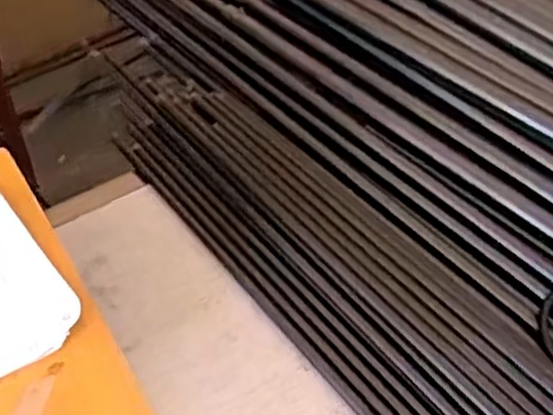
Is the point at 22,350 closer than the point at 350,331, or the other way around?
the point at 22,350

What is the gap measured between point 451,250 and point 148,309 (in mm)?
286

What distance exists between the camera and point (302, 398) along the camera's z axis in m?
0.595

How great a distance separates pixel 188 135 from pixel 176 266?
16.0cm

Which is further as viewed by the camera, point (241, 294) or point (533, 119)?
point (533, 119)

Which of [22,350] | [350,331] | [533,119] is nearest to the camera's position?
[22,350]

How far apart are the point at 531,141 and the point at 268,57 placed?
0.292 metres

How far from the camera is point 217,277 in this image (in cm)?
66.7

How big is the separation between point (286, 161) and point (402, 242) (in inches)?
5.96

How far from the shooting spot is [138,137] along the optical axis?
0.764 metres

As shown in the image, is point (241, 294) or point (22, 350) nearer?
point (22, 350)

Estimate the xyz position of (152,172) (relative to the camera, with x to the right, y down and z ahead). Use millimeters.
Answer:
(-127, -33, 748)

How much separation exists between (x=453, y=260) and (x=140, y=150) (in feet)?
1.081

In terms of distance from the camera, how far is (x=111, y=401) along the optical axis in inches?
18.06

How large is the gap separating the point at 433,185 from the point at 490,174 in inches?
2.11

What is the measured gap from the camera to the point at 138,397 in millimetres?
461

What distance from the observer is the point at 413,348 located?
2.003 ft

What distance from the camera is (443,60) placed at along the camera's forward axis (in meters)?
0.798

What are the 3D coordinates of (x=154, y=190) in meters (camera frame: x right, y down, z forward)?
(-0.123, -0.014, 0.733)

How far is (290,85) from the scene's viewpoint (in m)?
0.812

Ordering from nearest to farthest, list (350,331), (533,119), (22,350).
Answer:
(22,350) → (350,331) → (533,119)

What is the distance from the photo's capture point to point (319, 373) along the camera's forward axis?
609 millimetres

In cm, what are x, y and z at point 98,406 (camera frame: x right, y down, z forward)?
(-11.6, 12.9, 45.7)
